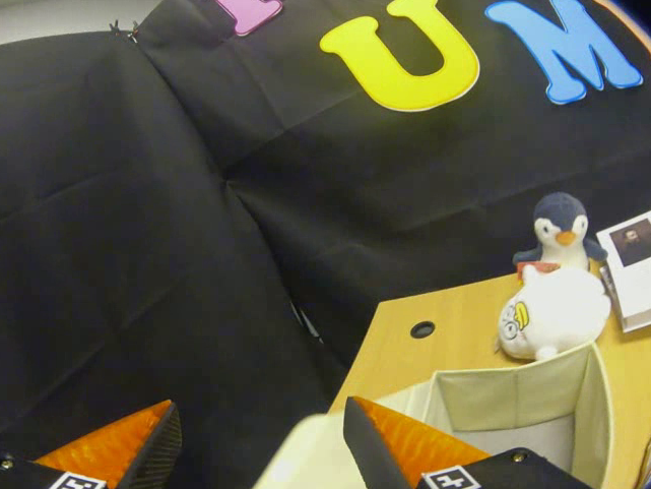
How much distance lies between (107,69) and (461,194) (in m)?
1.006

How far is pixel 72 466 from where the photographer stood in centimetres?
5.8

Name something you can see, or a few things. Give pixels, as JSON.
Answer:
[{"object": "wooden table", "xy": [647, 374]}]

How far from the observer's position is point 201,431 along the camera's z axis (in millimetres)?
634

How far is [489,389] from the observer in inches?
12.84

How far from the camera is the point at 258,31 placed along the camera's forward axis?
70.8 centimetres

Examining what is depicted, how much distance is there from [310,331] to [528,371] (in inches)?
32.17

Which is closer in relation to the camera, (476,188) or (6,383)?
(6,383)

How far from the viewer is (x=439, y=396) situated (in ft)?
1.144

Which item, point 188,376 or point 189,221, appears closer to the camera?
point 188,376

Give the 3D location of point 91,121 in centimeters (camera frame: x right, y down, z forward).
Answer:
(-53.8, -36.6, 61.1)

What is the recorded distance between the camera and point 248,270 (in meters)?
0.887

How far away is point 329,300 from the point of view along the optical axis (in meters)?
0.994

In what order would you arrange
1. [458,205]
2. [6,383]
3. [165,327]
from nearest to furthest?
[6,383] < [165,327] < [458,205]

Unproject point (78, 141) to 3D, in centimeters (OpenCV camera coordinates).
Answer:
(-54.1, -29.2, 57.6)

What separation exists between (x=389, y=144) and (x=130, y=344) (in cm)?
76.6

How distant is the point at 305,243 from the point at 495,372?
2.279ft

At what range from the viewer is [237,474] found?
652 mm
